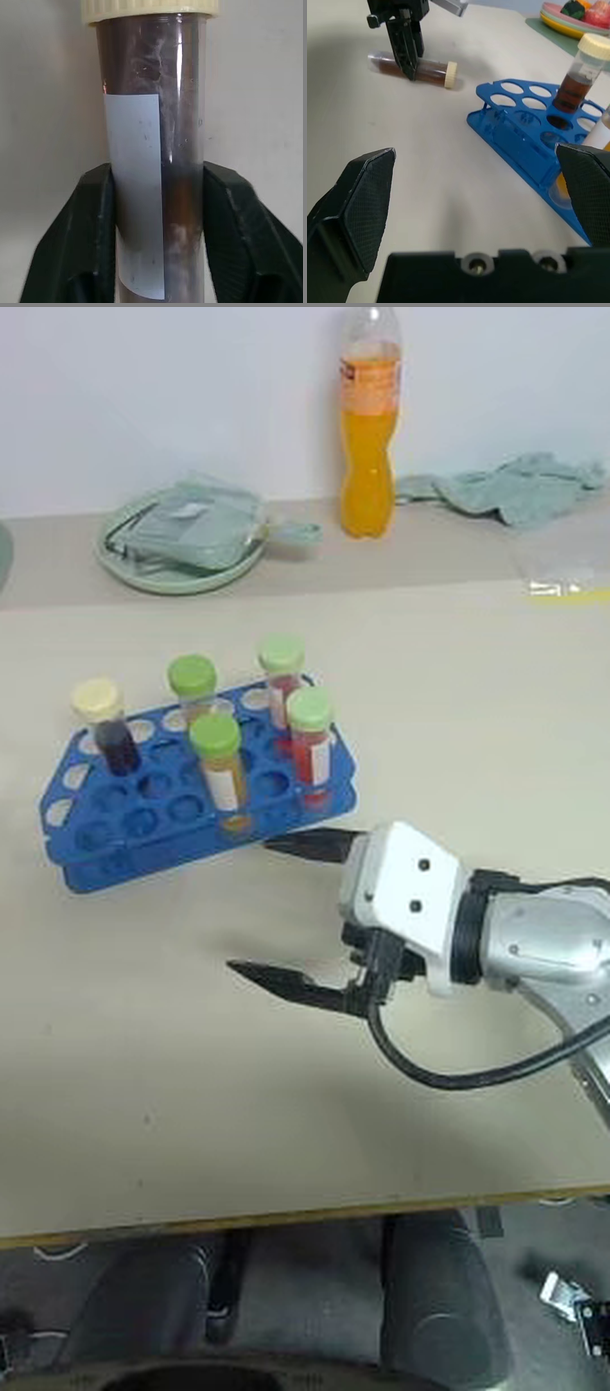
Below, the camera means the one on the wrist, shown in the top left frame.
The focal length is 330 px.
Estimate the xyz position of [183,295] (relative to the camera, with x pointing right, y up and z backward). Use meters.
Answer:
(0.009, -0.043, -0.099)

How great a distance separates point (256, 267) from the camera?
6.5cm

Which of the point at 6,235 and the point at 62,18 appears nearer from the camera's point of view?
the point at 62,18

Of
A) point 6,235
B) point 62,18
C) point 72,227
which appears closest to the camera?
point 72,227

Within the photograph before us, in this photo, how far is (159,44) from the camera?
0.077m

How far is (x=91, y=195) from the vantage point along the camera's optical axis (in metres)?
0.078

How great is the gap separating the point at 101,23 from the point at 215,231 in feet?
0.201

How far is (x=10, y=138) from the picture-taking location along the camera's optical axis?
102 mm

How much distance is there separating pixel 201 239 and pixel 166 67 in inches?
2.06

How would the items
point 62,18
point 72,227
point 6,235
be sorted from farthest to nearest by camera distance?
1. point 6,235
2. point 62,18
3. point 72,227

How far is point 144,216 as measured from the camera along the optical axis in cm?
8.9

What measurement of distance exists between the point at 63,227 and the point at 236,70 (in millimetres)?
67

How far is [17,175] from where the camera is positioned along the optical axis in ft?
0.344

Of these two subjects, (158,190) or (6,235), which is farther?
(6,235)

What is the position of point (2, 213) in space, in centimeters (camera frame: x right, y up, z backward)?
(-5.1, -2.2, -10.9)

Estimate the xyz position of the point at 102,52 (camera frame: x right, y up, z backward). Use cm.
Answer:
(-1.3, 2.6, -8.5)

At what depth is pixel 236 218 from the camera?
0.073m

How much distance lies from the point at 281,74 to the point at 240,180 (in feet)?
0.131

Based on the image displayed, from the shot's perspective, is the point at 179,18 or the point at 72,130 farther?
the point at 72,130

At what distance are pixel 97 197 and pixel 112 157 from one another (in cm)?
1.7

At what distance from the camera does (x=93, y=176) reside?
87mm

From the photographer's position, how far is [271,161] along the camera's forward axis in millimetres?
111
